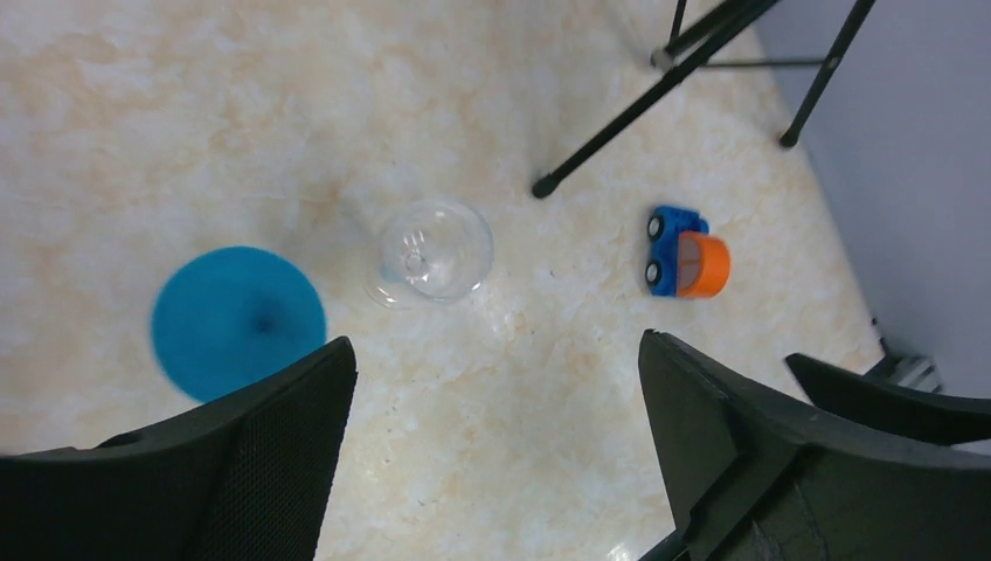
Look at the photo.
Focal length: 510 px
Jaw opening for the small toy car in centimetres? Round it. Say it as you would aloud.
seven centimetres

